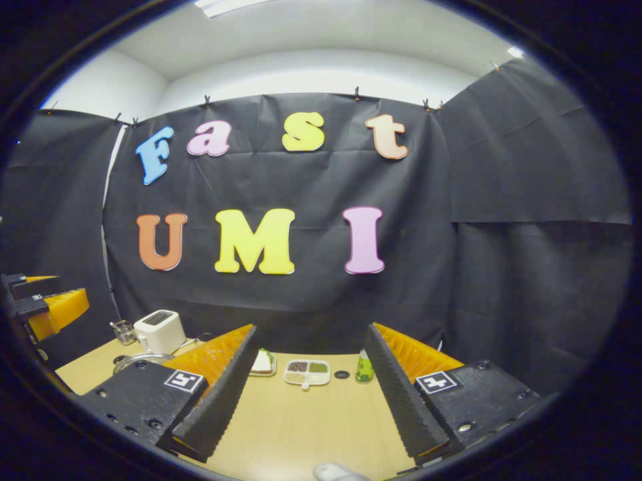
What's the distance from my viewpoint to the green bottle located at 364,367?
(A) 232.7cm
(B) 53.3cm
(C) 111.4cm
(B)

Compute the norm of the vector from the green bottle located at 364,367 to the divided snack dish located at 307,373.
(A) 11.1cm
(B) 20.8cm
(B)

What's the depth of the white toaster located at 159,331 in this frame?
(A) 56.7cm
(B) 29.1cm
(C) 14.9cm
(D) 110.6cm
(A)

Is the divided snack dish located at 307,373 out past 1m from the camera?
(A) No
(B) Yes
(A)

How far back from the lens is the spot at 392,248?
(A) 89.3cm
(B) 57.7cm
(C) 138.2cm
(A)

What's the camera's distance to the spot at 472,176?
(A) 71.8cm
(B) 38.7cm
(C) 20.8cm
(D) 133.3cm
(A)

